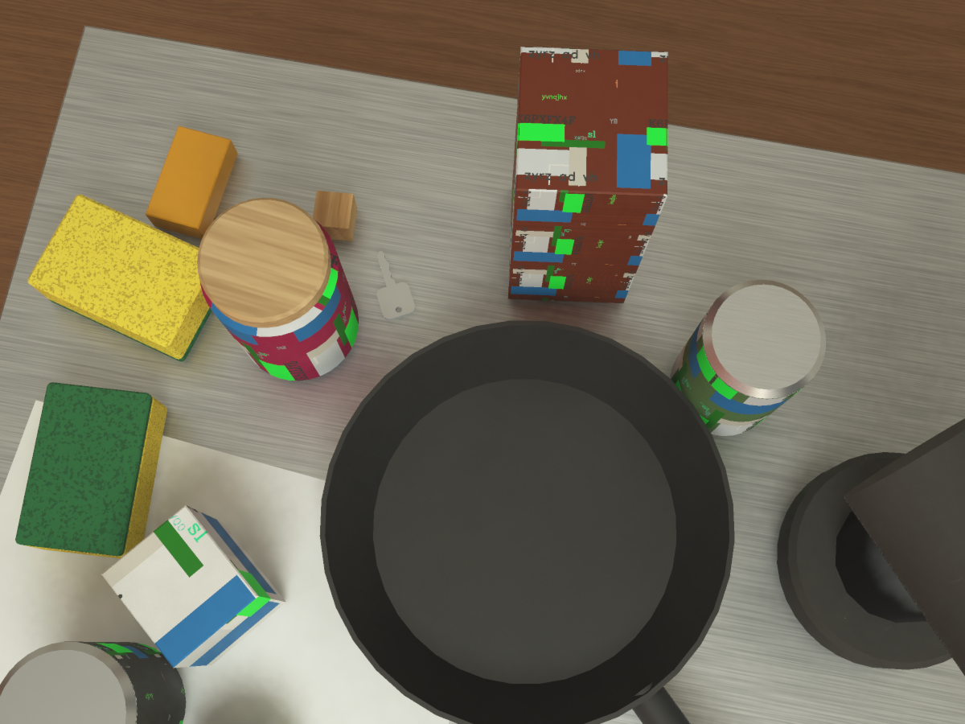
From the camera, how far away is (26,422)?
73.5cm

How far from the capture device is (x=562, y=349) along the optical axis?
714mm

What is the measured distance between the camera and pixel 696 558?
69.2 centimetres

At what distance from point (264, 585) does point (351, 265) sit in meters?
0.214

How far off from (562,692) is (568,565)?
0.244ft

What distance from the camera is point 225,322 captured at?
0.632 meters

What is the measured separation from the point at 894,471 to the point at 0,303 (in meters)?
1.423

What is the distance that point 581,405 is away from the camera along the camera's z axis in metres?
0.733

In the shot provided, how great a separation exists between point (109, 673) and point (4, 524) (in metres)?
0.175

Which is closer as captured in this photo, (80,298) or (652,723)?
(652,723)

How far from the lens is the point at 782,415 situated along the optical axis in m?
0.736

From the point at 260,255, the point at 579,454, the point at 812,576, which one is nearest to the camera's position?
the point at 260,255

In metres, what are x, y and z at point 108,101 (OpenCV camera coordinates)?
(-0.252, -0.175, 0.787)

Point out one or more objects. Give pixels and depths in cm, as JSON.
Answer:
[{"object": "sponge", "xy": [124, 277], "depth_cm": 71.5}, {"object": "cube", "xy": [336, 214], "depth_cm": 74.3}]

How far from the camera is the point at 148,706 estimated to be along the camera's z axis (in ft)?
2.011

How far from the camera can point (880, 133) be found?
1.709 metres

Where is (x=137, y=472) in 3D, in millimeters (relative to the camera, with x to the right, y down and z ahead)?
(-203, 65, 689)

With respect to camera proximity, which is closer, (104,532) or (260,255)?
(260,255)
